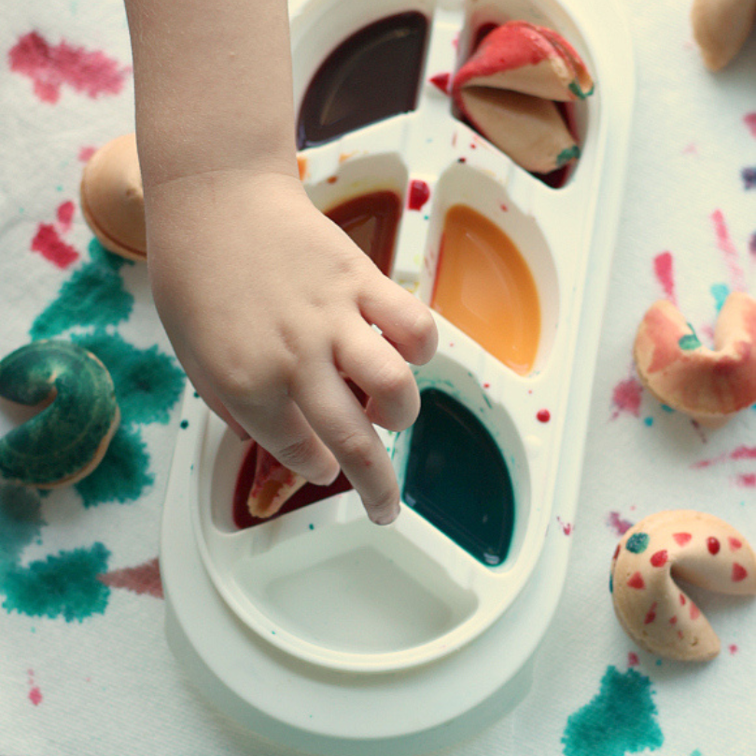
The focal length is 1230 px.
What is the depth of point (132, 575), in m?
0.49
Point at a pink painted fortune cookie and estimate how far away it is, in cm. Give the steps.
Location: (523, 93)
Edge pixels: (504, 24), (547, 172)
Size in the image = √((547 − 504)² + (172 − 24)²) = 154 px
Real size ≈ 6.0 cm
Distance = focal length × real size ÷ size in the image = 1230 × 6.0 ÷ 154 = 47.9 cm
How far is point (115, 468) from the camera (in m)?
0.50
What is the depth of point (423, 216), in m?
0.47
